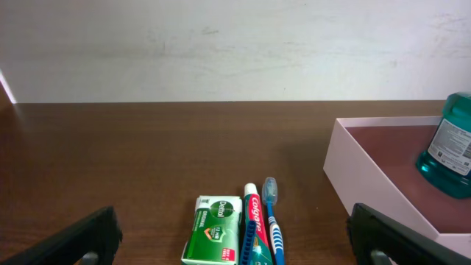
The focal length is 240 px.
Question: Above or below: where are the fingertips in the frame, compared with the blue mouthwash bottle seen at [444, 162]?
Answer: below

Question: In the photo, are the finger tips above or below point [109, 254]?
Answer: above

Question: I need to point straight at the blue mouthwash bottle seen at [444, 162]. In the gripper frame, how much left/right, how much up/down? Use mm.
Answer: 289 right, 109 down

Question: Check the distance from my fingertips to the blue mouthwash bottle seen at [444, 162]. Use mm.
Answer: 372

